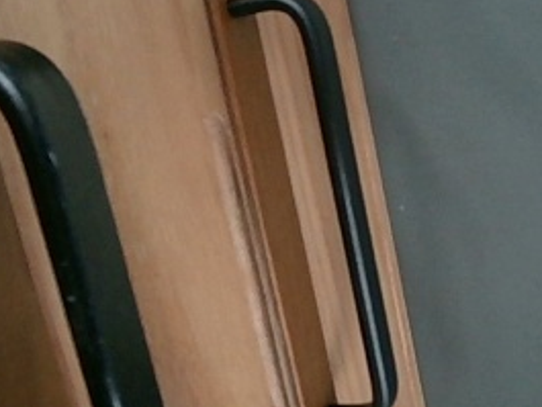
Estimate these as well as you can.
- Is pixel (522, 166) or is pixel (19, 250) the farther one from the camera?
- Pixel (522, 166).
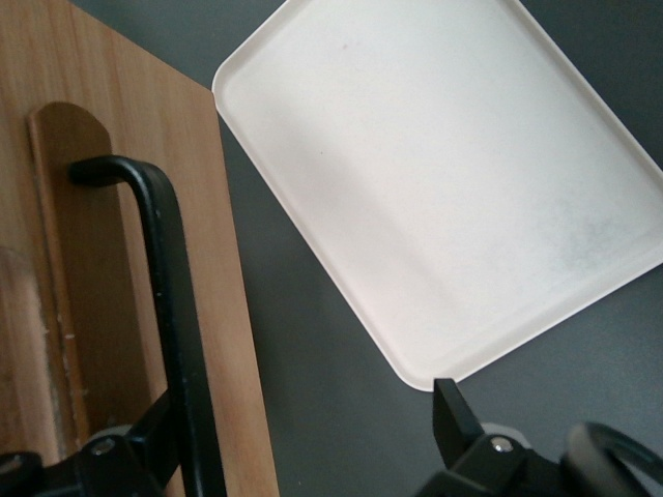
- Is pixel (569, 22) or is pixel (213, 236) the farther one from the camera?
- Pixel (569, 22).
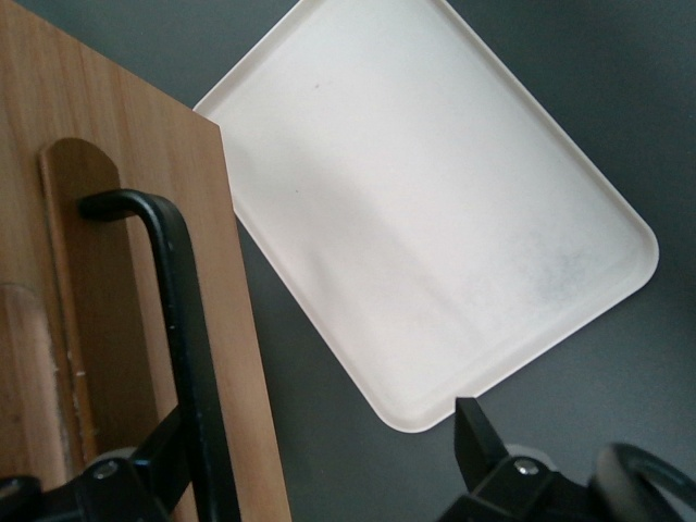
- Is pixel (73, 178) or is pixel (642, 282) the farther one from the camera?
- Pixel (642, 282).
